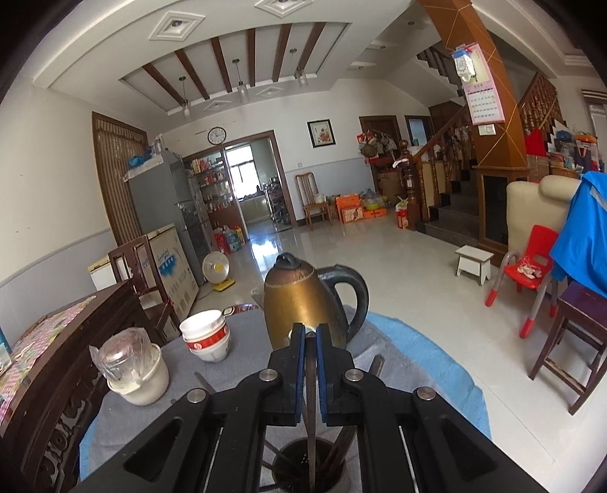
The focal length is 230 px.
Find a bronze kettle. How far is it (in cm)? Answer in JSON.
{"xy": [298, 293], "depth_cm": 39.8}
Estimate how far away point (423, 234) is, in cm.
272.4
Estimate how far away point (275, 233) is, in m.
4.375
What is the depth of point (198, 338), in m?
0.472
